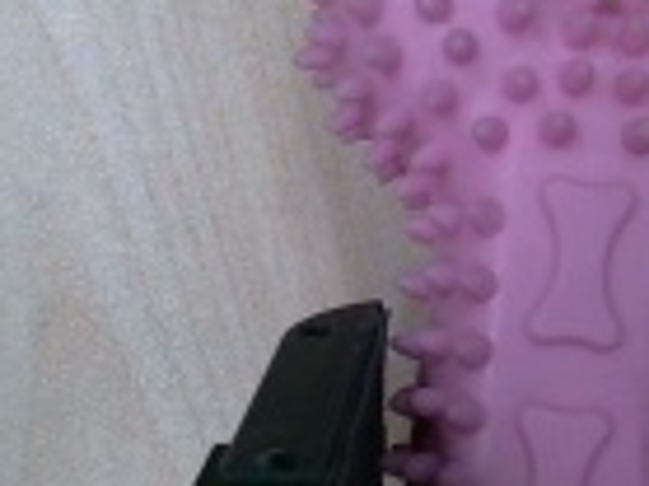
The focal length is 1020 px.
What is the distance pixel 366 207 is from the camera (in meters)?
0.122

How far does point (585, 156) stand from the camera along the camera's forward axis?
0.079 metres

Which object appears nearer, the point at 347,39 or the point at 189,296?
the point at 347,39

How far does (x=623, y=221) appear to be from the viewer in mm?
78

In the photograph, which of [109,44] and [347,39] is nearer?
[347,39]

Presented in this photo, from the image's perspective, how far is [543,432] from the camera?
7.7cm

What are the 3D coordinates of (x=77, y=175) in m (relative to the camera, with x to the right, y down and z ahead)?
(-0.029, -0.008, 0.127)

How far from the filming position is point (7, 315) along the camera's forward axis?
127 millimetres

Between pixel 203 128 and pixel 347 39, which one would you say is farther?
pixel 203 128

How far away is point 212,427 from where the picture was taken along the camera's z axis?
4.80 inches

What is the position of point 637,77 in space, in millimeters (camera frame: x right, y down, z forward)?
(25, -13, 78)

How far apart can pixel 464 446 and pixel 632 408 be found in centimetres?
1.4

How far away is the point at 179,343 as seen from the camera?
0.123 meters

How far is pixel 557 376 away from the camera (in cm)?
7.8

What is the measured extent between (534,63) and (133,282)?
0.062 m

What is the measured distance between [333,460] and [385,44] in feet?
0.113

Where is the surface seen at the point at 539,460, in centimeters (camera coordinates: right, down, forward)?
(1.7, 1.7, 7.7)

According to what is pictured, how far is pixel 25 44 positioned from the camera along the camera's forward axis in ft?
0.427

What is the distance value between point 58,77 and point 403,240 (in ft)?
0.153
